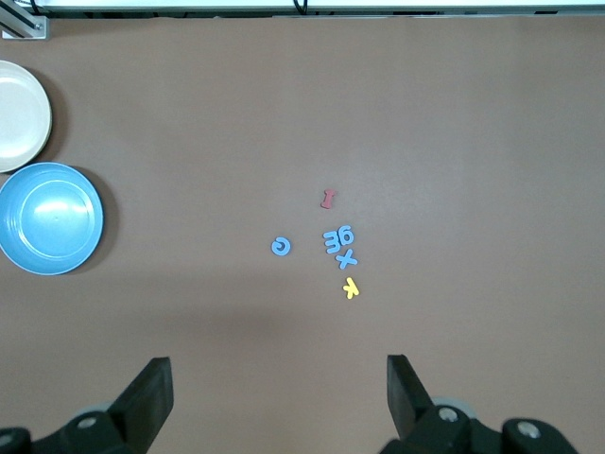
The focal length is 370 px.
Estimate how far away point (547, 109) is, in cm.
62.3
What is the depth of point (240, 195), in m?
0.65
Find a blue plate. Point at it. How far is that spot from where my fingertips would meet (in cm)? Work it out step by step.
Where the fingertips would meet: pixel (280, 361), depth ≈ 16.4 cm
Blue plate: pixel (51, 208), depth ≈ 65.3 cm
Forward = object depth - fingertip depth = 65.3 - 16.4 = 48.9 cm
Right of the fingertips ≈ -44.5 cm
Down from the fingertips ≈ -9.6 cm
Distance = √(forward² + right² + down²) = √(48.9² + (-44.5)² + (-9.6)²) = 66.8 cm
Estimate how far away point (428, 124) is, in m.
0.63
